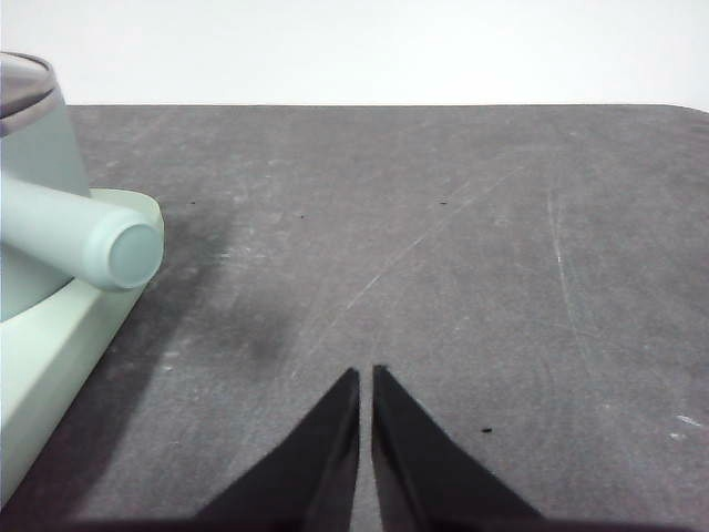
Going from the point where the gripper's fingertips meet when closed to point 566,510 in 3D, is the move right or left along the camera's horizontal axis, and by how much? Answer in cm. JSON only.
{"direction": "right", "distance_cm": 8.5}

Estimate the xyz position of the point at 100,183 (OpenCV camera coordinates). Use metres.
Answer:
(-0.252, -0.078, 0.482)

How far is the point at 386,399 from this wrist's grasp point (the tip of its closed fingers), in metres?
0.022

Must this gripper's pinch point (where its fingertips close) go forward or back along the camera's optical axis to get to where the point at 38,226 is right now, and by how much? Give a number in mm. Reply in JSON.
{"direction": "forward", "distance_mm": 63}

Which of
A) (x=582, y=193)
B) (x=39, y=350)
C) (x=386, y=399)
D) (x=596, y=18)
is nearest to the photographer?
(x=386, y=399)

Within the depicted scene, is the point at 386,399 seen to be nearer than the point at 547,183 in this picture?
Yes

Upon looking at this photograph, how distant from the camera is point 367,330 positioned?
307 millimetres

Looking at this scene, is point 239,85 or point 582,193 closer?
point 582,193

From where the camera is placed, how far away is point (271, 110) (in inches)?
26.39

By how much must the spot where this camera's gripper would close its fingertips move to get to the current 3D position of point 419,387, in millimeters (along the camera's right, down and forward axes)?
(29, 37, 146)

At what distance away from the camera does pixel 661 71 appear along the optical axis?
0.649 meters

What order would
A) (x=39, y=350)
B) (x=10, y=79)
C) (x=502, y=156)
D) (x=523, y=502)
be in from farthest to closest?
(x=502, y=156) > (x=10, y=79) > (x=39, y=350) > (x=523, y=502)

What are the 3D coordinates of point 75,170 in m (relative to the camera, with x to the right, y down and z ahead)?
(-0.147, -0.048, 0.258)

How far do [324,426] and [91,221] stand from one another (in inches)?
5.16

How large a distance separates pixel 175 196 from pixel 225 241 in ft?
0.328

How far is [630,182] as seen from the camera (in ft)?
1.578

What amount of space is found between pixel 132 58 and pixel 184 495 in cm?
62.4

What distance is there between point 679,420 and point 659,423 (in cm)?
1.1

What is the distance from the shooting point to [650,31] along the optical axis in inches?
24.51

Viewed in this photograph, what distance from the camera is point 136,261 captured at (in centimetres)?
18.4

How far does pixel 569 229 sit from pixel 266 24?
0.461 metres

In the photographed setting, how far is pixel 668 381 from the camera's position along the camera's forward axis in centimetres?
27.3

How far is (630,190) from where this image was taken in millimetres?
467

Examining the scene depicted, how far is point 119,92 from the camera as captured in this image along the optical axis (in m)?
0.687

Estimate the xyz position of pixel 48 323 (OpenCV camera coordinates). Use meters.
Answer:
(-0.145, 0.027, 0.231)

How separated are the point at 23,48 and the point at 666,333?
2.613 ft

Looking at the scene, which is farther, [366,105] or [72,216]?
[366,105]
